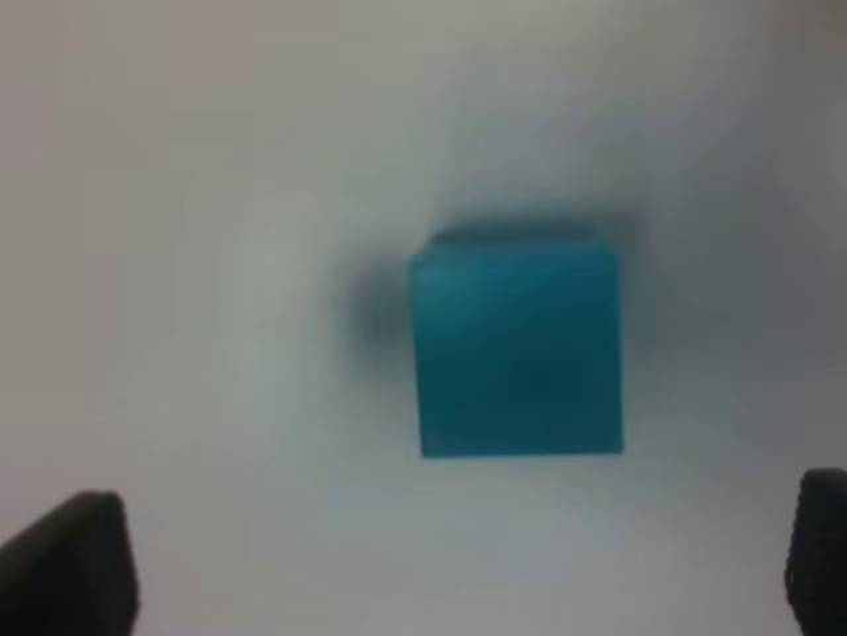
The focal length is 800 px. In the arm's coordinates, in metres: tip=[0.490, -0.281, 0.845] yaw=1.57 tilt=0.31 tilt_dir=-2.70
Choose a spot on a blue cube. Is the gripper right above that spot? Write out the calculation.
Blue cube: pixel (516, 318)
Spot straight below the gripper: (459, 442)
Gap right in the picture ≈ 0.010 m
Gap up in the picture ≈ 0.026 m
Picture right, in the arm's axes = (cos(yaw), sin(yaw)) = (cos(1.57), sin(1.57)) = (0.001, 1.000)
Picture up, in the arm's axes = (-sin(yaw), cos(yaw)) = (-1.000, 0.001)
Move = gap right × picture right + gap up × picture up = 0.010 × (0.001, 1.000) + 0.026 × (-1.000, 0.001) = (-0.026, 0.010) m
New position = tip + move = (0.490, -0.281) + (-0.026, 0.010) = (0.464, -0.271) m
Length of the move = √((-0.026)² + 0.010²) = 0.028 m
Lined up (within 0.02 m)? 0.028 ≥ 0.02, so no
